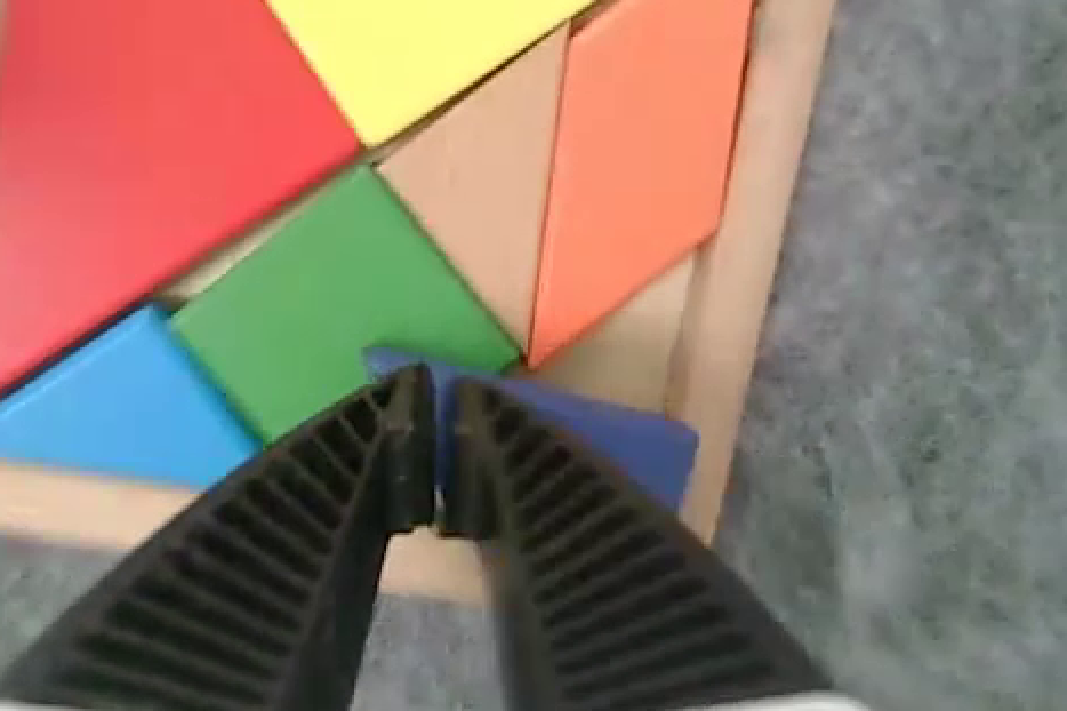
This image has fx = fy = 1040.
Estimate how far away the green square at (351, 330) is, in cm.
14.9
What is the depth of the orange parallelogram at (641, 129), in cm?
15.1
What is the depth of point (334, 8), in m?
0.146
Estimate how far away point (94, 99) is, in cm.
14.4
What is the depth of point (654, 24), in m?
0.150
